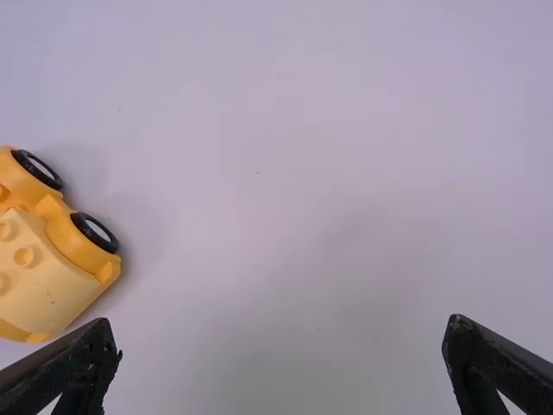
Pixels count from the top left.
> How far is pixel (171, 175) beyond pixel (479, 342) as seen from the camera? Report lengths in centimeters. No need to be exact. Leave out the unit.
11
> Looking at this photo, what's the depth of pixel (279, 78)? Report lengths in centimeters. No need to be exact. Leave out the unit.
20
> Give me the range from the camera to pixel (399, 192). Report lengths in centimeters. No need to be exact. Leave out the unit.
19
> What's the distance from my viewpoint to pixel (123, 110)? Report lengths in centimeters. No need to be exact. Leave out the unit.
20
> How far is it from pixel (97, 185) over to pixel (399, 192)? Report lengths in centimeters. No need to be exact. Leave out the unit.
17
> what is distance of pixel (347, 363) to the camera
Report lengths in centimeters. No need to be exact. Leave out the unit.
17
